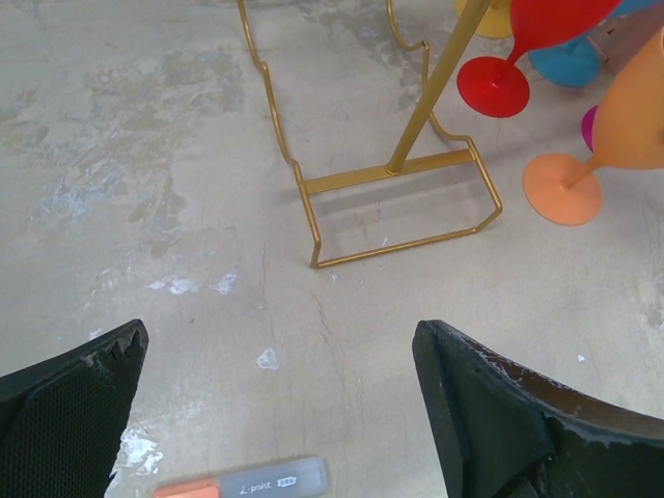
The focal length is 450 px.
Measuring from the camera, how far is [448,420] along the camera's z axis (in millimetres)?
125

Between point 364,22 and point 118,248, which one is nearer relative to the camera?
point 118,248

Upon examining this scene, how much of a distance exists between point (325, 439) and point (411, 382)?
78 mm

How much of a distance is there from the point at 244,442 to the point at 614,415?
28.7cm

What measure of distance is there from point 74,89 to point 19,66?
0.195 feet

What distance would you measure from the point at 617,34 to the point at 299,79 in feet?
1.072

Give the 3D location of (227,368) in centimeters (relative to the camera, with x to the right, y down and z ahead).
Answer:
(-7.9, 9.1, 33.2)

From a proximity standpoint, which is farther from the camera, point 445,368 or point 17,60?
point 17,60

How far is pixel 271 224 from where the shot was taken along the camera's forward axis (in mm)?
376

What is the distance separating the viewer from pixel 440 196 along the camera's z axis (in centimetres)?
40.4

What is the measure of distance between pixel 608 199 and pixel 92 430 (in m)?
0.456

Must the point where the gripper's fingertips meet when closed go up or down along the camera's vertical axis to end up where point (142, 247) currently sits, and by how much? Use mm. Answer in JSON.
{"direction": "up", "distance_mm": 28}

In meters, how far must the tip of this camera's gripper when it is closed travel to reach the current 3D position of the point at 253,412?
0.205

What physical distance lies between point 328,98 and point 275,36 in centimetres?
9.0

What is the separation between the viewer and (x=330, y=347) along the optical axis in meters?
0.347

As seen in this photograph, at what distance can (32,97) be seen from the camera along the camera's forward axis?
393 millimetres

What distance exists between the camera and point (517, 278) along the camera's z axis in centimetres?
38.6

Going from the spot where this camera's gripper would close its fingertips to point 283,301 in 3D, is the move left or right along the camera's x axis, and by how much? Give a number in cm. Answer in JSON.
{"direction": "left", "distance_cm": 2.5}

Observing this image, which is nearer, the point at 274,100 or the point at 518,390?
the point at 518,390

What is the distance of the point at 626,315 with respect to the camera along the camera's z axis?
38.5cm

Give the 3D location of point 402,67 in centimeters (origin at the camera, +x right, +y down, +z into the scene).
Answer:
(6.9, -18.1, 45.0)

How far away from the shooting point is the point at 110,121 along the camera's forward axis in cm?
39.3

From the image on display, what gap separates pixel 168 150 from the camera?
38.9 centimetres

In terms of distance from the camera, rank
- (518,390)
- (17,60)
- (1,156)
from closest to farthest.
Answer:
(518,390) → (1,156) → (17,60)

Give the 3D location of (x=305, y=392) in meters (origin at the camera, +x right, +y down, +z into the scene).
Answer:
(-0.020, 0.108, 0.333)

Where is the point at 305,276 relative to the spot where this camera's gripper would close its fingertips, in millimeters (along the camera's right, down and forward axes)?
(-8, -4, 217)

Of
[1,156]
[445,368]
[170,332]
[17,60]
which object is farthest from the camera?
[17,60]
